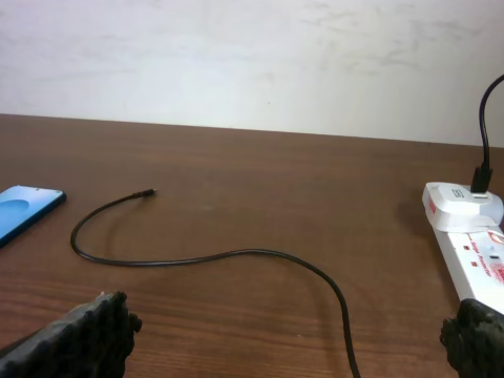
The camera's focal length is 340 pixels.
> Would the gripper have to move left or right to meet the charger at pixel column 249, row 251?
left
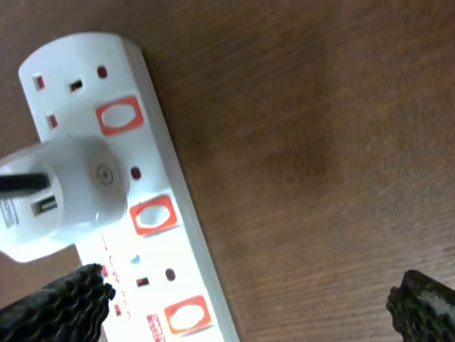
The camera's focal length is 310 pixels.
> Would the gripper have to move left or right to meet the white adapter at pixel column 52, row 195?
left
